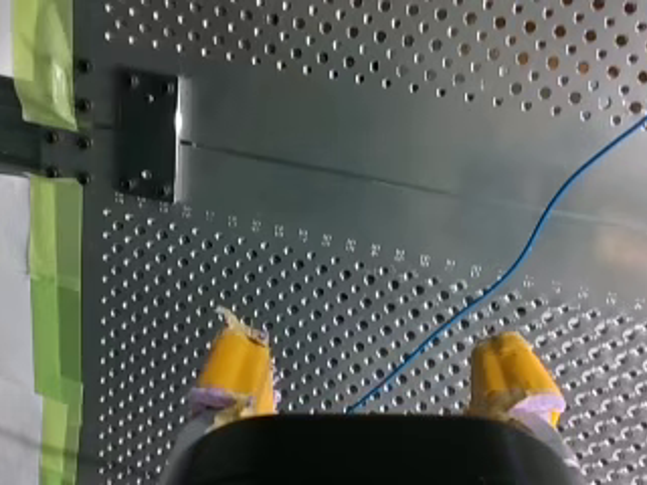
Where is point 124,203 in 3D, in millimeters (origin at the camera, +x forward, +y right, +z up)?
(523, -165, 33)

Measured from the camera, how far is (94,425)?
1.953 ft

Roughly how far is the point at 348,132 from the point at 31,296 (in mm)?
333

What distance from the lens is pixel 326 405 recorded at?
52.5cm

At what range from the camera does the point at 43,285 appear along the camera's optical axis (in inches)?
22.31

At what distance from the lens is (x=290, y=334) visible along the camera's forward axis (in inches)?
20.37

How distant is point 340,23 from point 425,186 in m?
0.131

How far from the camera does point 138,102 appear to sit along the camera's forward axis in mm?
490

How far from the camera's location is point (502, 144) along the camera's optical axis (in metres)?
0.430

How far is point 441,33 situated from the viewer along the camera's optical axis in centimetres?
42.1

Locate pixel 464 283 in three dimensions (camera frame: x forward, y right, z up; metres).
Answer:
(0.465, 0.109, -0.032)

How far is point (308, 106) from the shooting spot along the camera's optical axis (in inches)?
18.09

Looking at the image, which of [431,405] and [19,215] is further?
[19,215]

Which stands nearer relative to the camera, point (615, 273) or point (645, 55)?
point (645, 55)

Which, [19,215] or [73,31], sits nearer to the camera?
[73,31]

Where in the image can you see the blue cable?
[579, 174]

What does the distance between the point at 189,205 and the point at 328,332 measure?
15.5 cm

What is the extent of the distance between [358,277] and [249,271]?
9.3 centimetres
